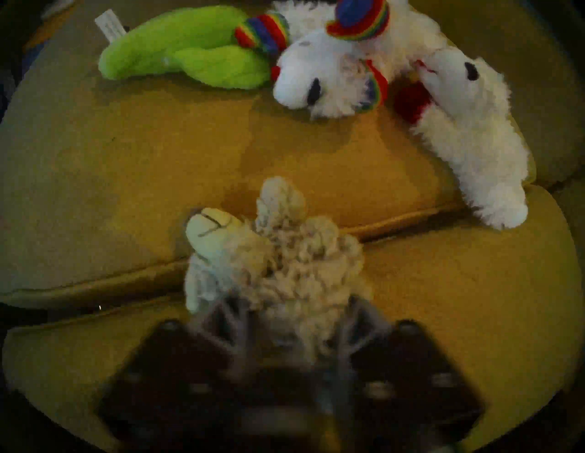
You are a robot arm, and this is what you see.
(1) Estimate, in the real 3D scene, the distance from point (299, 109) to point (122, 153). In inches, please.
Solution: 4.6 in
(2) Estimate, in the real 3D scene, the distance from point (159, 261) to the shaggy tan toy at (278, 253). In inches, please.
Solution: 3.2 in
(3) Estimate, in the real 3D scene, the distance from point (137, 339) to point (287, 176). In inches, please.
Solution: 4.9 in
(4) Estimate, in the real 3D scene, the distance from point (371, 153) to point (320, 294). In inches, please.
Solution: 4.8 in
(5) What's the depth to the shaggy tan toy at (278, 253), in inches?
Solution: 3.7 in
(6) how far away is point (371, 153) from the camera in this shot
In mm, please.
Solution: 163 mm
